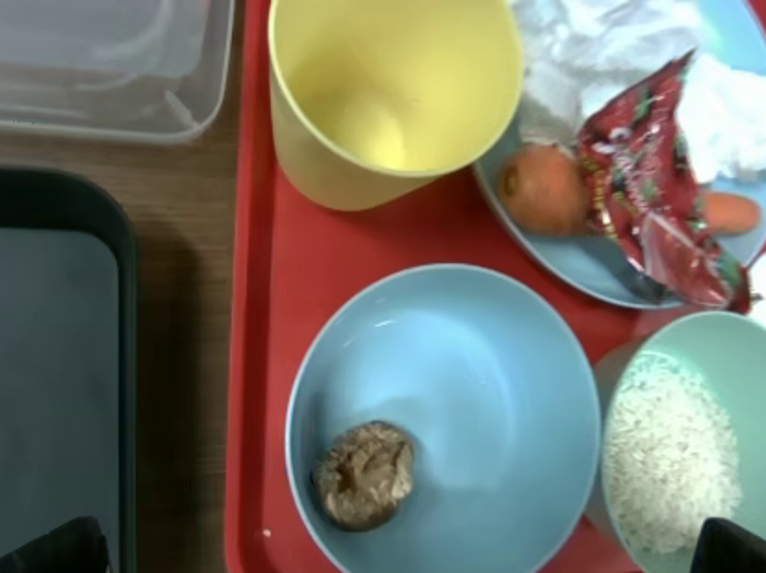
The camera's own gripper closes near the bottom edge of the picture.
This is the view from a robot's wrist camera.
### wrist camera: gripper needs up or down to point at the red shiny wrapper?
up

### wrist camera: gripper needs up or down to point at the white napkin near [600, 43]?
up

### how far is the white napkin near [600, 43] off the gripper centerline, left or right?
right by 7.9 cm

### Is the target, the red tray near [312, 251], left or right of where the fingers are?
left

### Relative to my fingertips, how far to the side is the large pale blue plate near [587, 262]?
right by 8.3 cm

